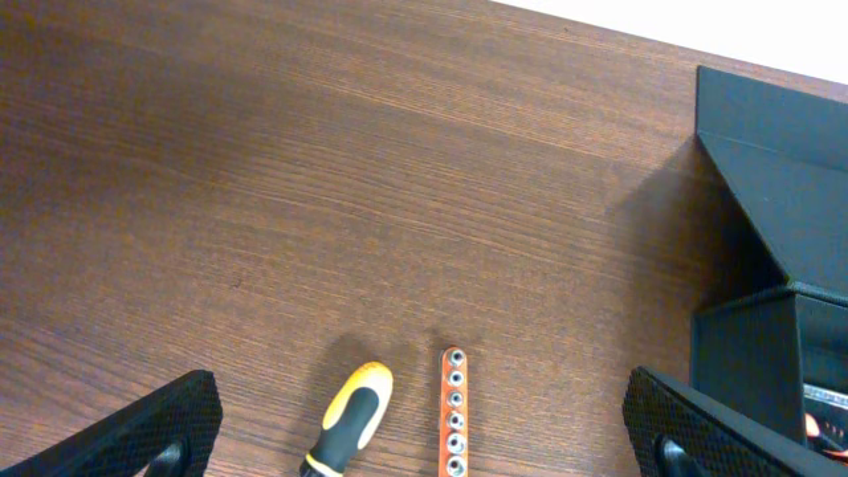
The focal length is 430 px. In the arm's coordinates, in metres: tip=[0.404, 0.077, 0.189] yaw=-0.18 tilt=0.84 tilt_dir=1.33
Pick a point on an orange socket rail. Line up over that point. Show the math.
Orange socket rail: at (455, 359)
Spot straight below the gripper: (402, 403)
Gap right in the image ≈ 0.033 m
Gap up in the image ≈ 0.026 m
Image right, in the arm's axes = (cos(yaw), sin(yaw)) = (cos(-0.18), sin(-0.18)) = (0.984, -0.179)
Image up, in the arm's axes = (-sin(yaw), cos(yaw)) = (0.179, 0.984)
Move = gap right * image right + gap up * image up = 0.033 * (0.984, -0.179) + 0.026 * (0.179, 0.984) = (0.037, 0.020) m
New position = tip + move = (0.404, 0.077) + (0.037, 0.020) = (0.441, 0.097) m
Length of the move = sqrt(0.037^2 + 0.020^2) = 0.042 m
Lined up before the move (within 0.02 m)? 0.042 >= 0.02, so no
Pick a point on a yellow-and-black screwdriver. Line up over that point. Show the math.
Yellow-and-black screwdriver: at (354, 412)
Spot straight below the gripper: (402, 403)
Gap right in the image ≈ -0.028 m
Gap up in the image ≈ -0.005 m
Image right, in the arm's axes = (cos(yaw), sin(yaw)) = (cos(-0.18), sin(-0.18)) = (0.984, -0.179)
Image up, in the arm's axes = (-sin(yaw), cos(yaw)) = (0.179, 0.984)
Move = gap right * image right + gap up * image up = -0.028 * (0.984, -0.179) + (-0.005) * (0.179, 0.984) = (-0.028, 0.000) m
New position = tip + move = (0.404, 0.077) + (-0.028, 0.000) = (0.376, 0.077) m
Length of the move = sqrt((-0.028)^2 + 0.000^2) = 0.028 m
Lined up before the move (within 0.02 m)? 0.028 >= 0.02, so no
